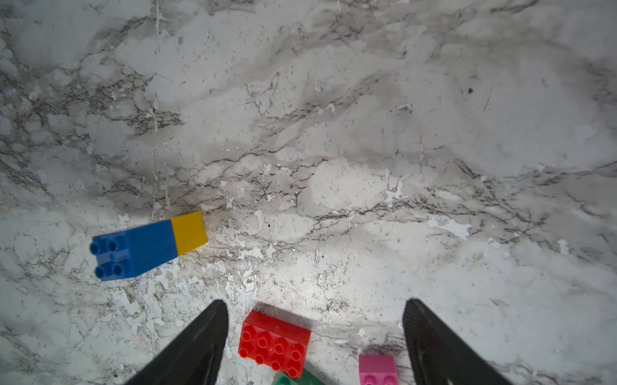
1. Treating the picture as a map oriented with south at the top, which is further south: the yellow brick @ (189, 227) or the lego @ (273, 341)?
the yellow brick
2. To find the yellow brick @ (189, 227) in a copy of this photo rotated 180 degrees, should you look on the right or left?
right
